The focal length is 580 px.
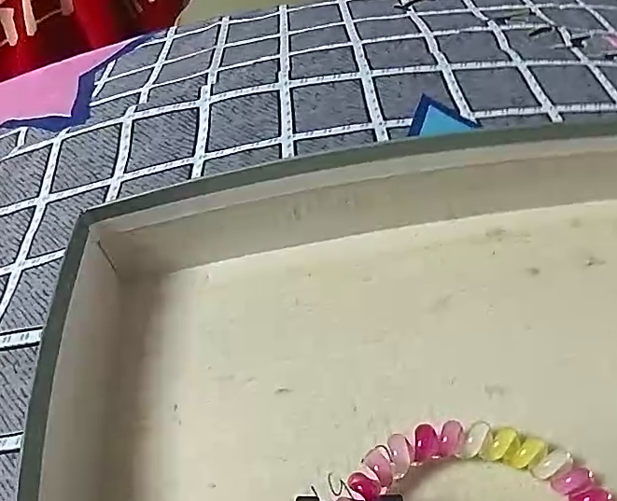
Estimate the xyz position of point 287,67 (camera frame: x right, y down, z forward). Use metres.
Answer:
(-0.012, -0.098, 0.298)

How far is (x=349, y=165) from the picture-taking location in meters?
0.178

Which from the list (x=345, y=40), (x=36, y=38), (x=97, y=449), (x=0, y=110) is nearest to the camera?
(x=97, y=449)

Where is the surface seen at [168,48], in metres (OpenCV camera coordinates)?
(-0.093, -0.138, 0.362)

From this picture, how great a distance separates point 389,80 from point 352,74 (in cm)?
2.1

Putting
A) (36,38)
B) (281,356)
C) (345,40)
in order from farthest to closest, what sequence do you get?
(36,38) → (345,40) → (281,356)

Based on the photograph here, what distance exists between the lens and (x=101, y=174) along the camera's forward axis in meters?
0.256

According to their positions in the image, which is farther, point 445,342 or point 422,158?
point 422,158

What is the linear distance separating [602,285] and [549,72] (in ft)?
0.481

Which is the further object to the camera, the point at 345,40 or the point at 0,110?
the point at 0,110

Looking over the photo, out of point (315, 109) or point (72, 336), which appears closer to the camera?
point (72, 336)

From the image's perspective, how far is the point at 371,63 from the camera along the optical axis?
0.287m

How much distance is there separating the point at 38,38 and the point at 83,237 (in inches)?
26.10

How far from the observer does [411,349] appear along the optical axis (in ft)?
0.516

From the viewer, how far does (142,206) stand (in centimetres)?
18.0

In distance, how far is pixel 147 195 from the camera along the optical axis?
181 mm

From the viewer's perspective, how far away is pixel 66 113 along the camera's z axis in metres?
0.316

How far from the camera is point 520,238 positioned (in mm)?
182

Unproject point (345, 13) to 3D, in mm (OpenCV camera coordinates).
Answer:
(21, -154, 350)

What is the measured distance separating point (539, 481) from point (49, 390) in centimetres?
12.5

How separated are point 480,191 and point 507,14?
0.199m

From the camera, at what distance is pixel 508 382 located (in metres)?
0.145

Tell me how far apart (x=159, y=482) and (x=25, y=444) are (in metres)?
0.038
